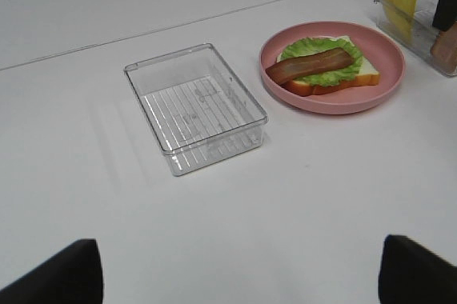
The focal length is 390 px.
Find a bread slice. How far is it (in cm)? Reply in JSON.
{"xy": [368, 76], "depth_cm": 56.2}
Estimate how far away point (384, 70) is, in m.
0.586
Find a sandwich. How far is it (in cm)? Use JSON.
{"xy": [315, 66], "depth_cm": 56.2}
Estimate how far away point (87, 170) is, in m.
0.490
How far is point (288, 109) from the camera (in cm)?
55.4
